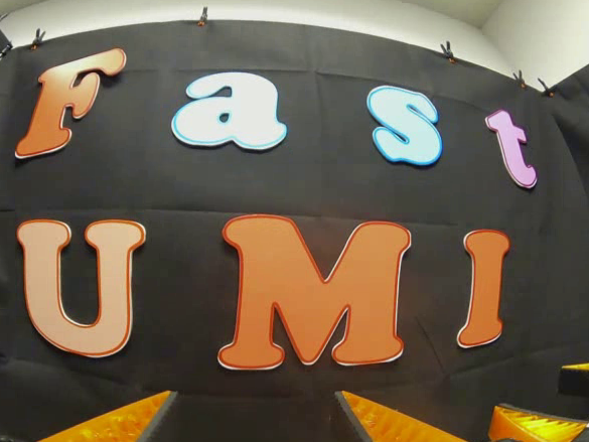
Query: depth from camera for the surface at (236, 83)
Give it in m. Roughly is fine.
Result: 0.65
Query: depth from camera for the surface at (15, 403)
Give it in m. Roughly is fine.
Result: 0.44
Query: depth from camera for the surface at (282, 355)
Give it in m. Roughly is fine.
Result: 0.58
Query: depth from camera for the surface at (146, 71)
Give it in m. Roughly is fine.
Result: 0.63
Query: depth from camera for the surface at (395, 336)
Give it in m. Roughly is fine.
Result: 0.62
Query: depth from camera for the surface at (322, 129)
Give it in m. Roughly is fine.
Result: 0.66
